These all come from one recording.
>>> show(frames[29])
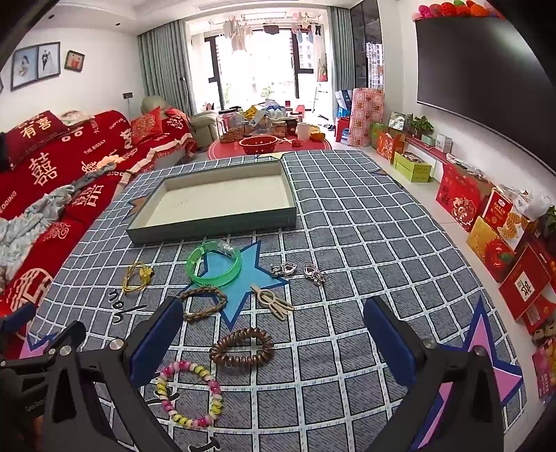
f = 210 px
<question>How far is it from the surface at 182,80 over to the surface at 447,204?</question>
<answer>approx. 3.76m</answer>
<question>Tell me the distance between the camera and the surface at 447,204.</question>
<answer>approx. 1.22m</answer>
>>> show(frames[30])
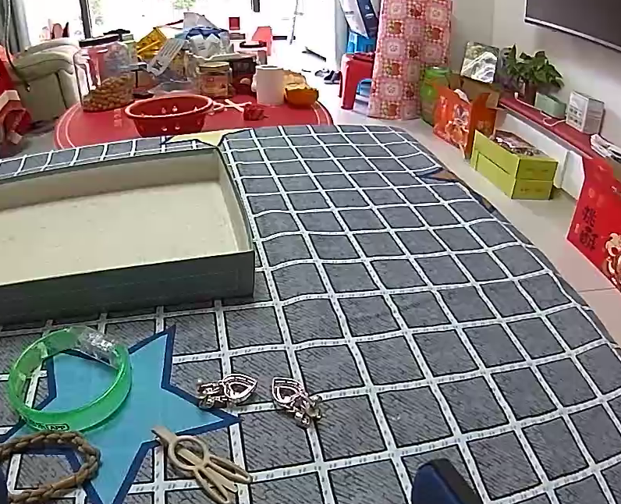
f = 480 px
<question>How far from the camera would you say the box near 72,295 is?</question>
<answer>approx. 0.29m</answer>
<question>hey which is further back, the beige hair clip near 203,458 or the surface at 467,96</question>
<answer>the surface at 467,96</answer>
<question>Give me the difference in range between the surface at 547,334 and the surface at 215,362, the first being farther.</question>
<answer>approx. 0.04m</answer>
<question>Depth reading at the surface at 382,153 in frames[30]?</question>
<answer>approx. 0.59m</answer>
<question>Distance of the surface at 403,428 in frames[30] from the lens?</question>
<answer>approx. 0.24m</answer>
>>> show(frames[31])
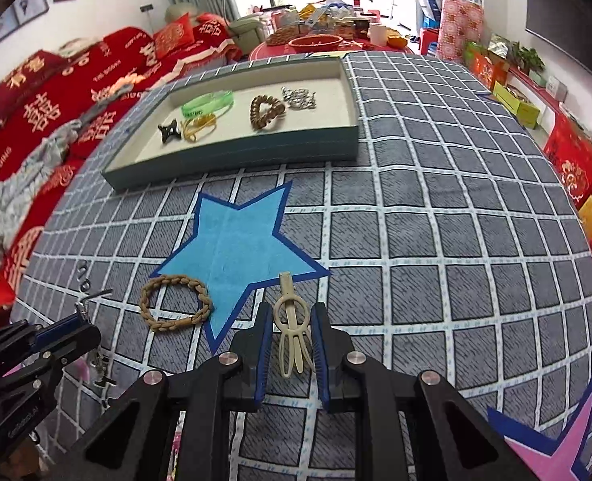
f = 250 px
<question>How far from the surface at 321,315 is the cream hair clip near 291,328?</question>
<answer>approx. 0.03m</answer>
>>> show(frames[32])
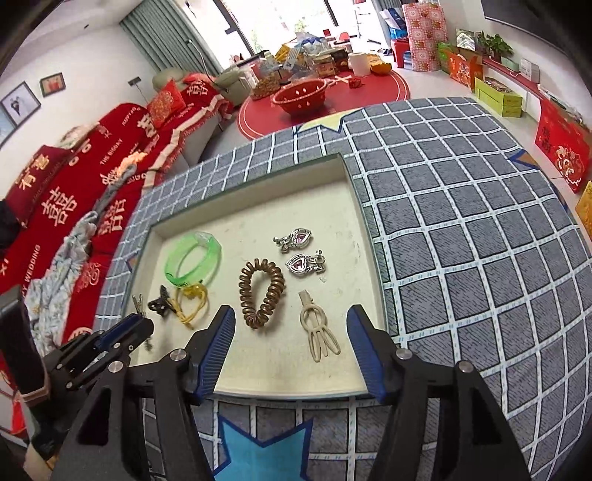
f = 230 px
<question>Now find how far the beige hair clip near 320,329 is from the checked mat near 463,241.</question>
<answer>approx. 0.14m</answer>
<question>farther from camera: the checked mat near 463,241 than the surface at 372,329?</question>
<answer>yes</answer>
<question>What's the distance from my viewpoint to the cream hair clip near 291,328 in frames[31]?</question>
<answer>approx. 0.12m</answer>
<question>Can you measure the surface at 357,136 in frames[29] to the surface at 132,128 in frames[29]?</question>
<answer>approx. 2.69m</answer>
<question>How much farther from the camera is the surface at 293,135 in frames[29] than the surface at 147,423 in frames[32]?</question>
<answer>1.06m</answer>
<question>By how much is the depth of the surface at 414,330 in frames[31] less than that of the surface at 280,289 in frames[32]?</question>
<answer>0.06m</answer>
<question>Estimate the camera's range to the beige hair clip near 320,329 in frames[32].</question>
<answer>approx. 0.16m</answer>
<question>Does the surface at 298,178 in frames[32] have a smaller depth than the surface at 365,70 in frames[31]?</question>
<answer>yes</answer>
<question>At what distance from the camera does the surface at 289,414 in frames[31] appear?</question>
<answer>approx. 0.11m</answer>
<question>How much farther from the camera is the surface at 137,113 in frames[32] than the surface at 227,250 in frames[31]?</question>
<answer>1.34m</answer>
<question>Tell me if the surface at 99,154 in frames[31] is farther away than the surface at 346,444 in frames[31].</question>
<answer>yes</answer>
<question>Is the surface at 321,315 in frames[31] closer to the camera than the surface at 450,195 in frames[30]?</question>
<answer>yes</answer>
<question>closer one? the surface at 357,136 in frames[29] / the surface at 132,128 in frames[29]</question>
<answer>the surface at 132,128 in frames[29]</answer>
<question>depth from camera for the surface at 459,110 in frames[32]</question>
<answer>approx. 0.23m</answer>
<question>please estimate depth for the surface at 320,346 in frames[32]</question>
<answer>approx. 0.16m</answer>
